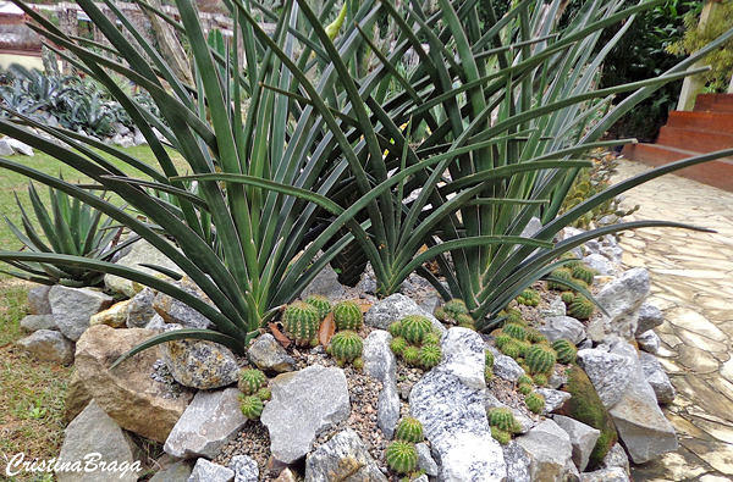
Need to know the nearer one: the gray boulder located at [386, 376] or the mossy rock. That's the gray boulder.
